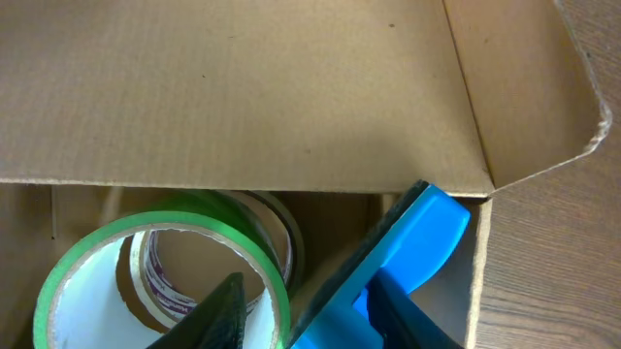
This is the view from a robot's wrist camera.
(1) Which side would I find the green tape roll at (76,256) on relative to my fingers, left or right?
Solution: From what I can see, left.
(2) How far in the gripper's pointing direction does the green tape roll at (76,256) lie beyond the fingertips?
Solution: It's 0.014 meters.
